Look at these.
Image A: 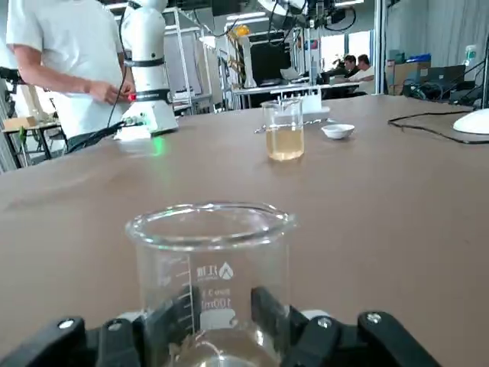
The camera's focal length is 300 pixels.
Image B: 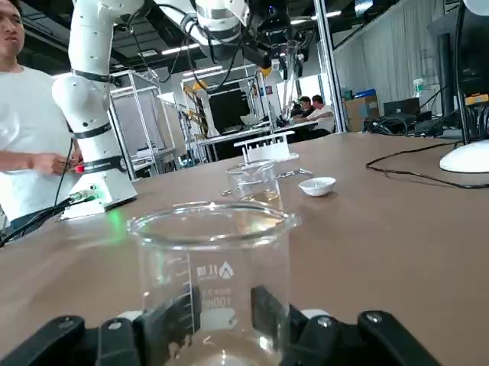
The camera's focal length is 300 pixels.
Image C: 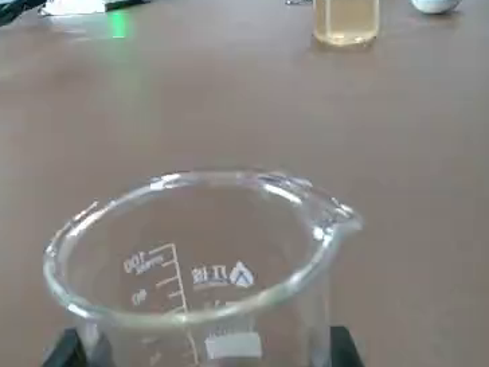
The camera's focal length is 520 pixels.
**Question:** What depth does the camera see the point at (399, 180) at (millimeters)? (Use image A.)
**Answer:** around 377 mm

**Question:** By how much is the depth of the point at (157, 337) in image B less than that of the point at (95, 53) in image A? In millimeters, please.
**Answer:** 1208 mm

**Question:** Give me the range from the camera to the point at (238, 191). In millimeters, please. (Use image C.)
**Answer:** around 138 mm

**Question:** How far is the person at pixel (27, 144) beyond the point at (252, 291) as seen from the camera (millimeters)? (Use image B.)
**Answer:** around 1042 mm

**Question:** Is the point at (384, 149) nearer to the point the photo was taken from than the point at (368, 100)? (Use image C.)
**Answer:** yes

